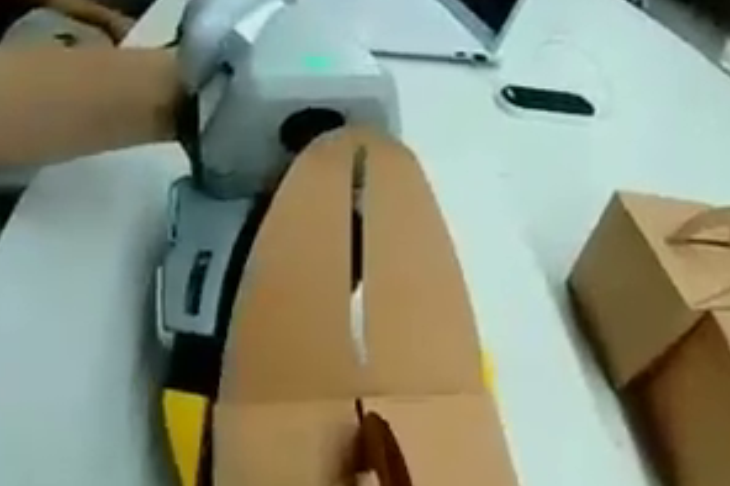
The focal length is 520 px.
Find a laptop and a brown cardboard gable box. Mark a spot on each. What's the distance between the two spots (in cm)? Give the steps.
Laptop: at (452, 11), depth ≈ 68.6 cm
Brown cardboard gable box: at (299, 378), depth ≈ 16.3 cm
Difference in the image plane ≈ 42.6 cm
Depth difference = 68.6 − 16.3 = 52.3 cm
Total distance = √(difference in the image plane² + depth difference²) = √(42.6² + 52.3²) = 67.5 cm
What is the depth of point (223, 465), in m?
0.14
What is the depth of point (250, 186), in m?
0.19
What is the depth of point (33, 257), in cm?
27.8
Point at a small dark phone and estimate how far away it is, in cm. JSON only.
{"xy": [524, 97], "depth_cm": 53.8}
